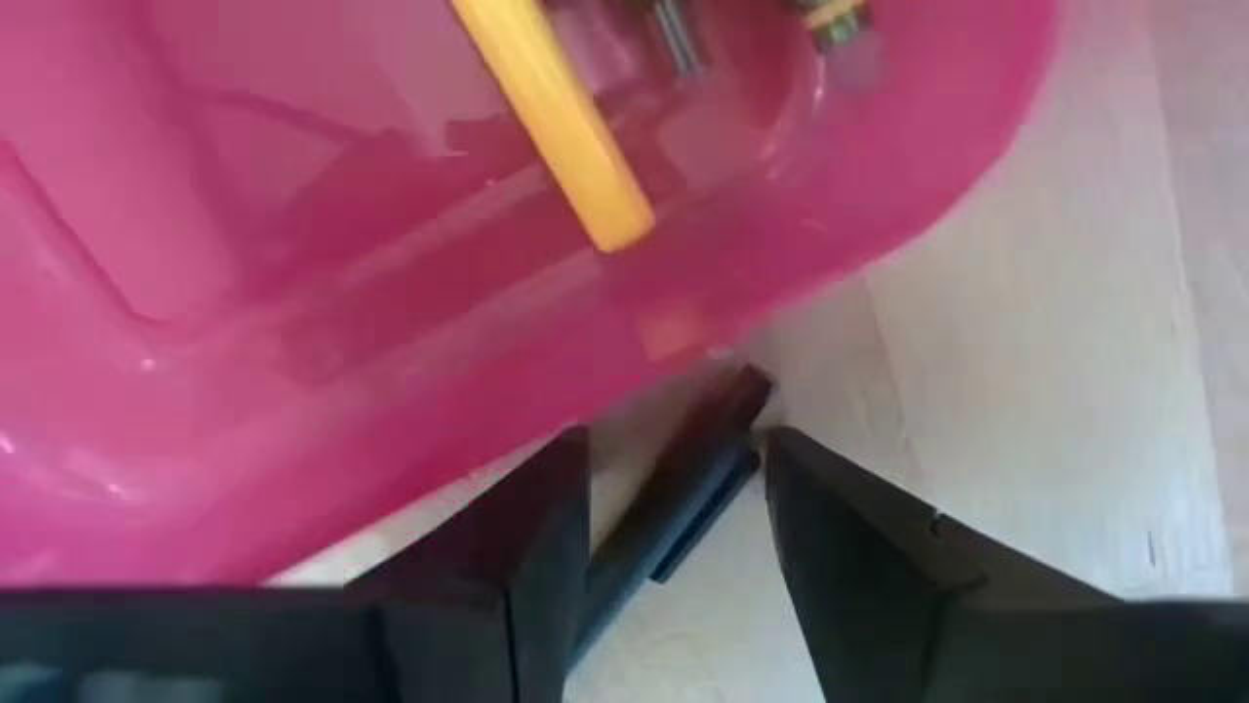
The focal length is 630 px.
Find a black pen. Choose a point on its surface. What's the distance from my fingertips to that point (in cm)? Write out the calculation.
Where the fingertips would meet: at (685, 461), depth ≈ 10.9 cm
Black pen: at (674, 491), depth ≈ 10.4 cm
Forward = object depth - fingertip depth = 10.4 - 10.9 = -0.5 cm
Right of the fingertips ≈ -0.2 cm
Down from the fingertips ≈ 0.4 cm
Straight-line distance = √(forward² + right² + down²) = √((-0.5)² + (-0.2)² + 0.4²) = 0.7 cm
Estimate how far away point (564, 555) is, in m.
0.074
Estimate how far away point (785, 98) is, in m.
0.091
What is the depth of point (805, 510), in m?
0.084
